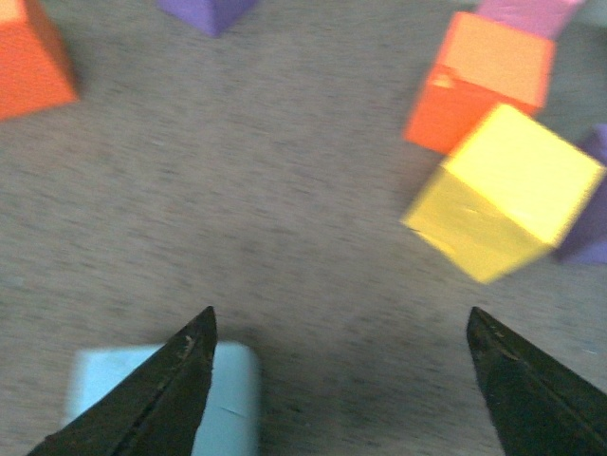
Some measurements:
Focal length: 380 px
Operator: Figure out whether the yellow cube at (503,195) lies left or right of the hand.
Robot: right
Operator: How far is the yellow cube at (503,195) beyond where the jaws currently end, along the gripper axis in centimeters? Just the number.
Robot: 6.6
